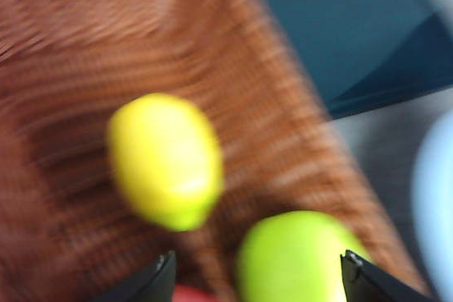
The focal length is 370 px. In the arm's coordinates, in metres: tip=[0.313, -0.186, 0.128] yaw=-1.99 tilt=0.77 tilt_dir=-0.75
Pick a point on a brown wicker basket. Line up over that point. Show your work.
Brown wicker basket: at (73, 73)
Where the gripper would land: (207, 291)
Error right in the picture ≈ -0.096 m
Error up in the picture ≈ 0.136 m
Picture right, in the arm's axes = (cos(yaw), sin(yaw)) = (cos(-1.99), sin(-1.99)) = (-0.407, -0.913)
Picture up, in the arm's axes = (-sin(yaw), cos(yaw)) = (0.913, -0.407)
Move = error right · picture right + error up · picture up = -0.096 · (-0.407, -0.913) + 0.136 · (0.913, -0.407) = (0.163, 0.032) m
Goal = tip + move = (0.313, -0.186) + (0.163, 0.032) = (0.476, -0.154) m
Length of the move = √(0.163² + 0.032²) = 0.166 m
Lined up to begin with (within 0.02 m)? 0.166 ≥ 0.02, so no
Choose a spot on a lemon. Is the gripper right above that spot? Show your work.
Lemon: at (163, 158)
Where the gripper would land: (207, 291)
Error right in the picture ≈ -0.035 m
Error up in the picture ≈ 0.061 m
Picture right, in the arm's axes = (cos(yaw), sin(yaw)) = (cos(-1.99), sin(-1.99)) = (-0.407, -0.913)
Picture up, in the arm's axes = (-sin(yaw), cos(yaw)) = (0.913, -0.407)
Move = error right · picture right + error up · picture up = -0.035 · (-0.407, -0.913) + 0.061 · (0.913, -0.407) = (0.070, 0.007) m
Goal = tip + move = (0.313, -0.186) + (0.070, 0.007) = (0.383, -0.179) m
Length of the move = √(0.070² + 0.007²) = 0.070 m
Lined up (within 0.02 m)? 0.070 ≥ 0.02, so no
